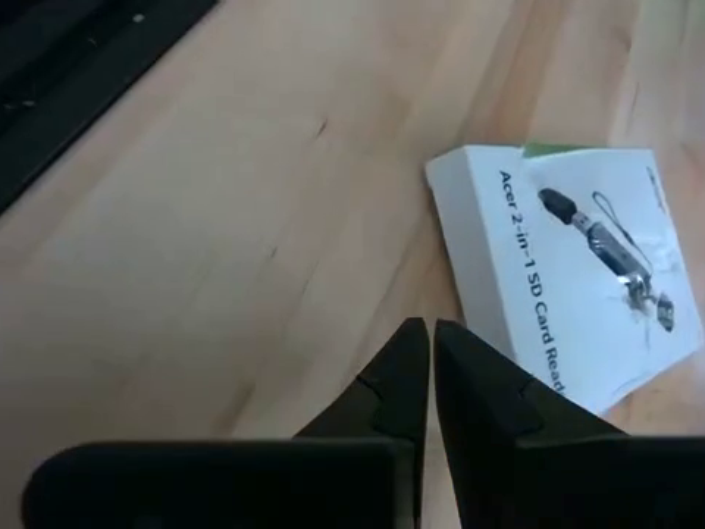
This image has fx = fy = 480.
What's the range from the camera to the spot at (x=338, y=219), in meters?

Approx. 0.111 meters

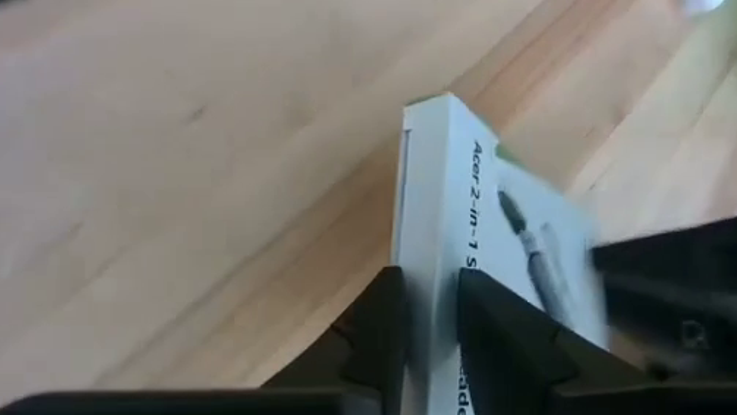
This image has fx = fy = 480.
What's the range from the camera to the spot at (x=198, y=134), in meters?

Approx. 0.115 meters

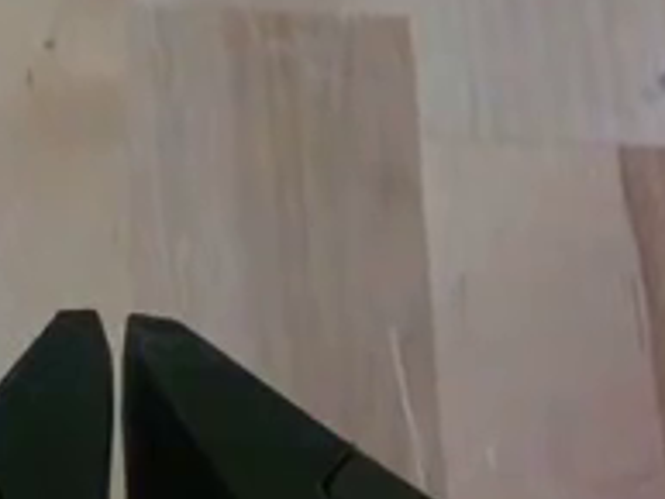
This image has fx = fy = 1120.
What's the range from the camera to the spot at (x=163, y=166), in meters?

Approx. 0.162 meters

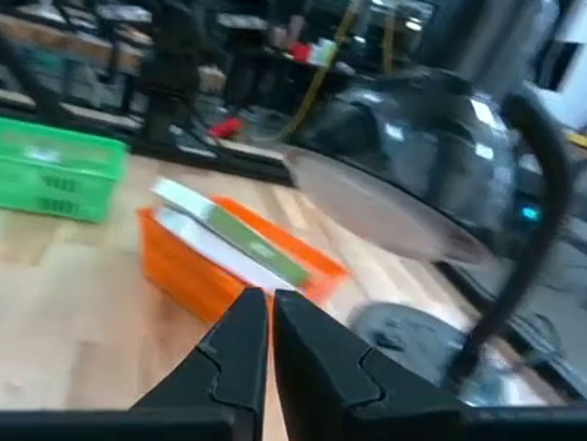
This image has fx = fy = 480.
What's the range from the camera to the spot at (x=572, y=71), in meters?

Approx. 3.947 meters

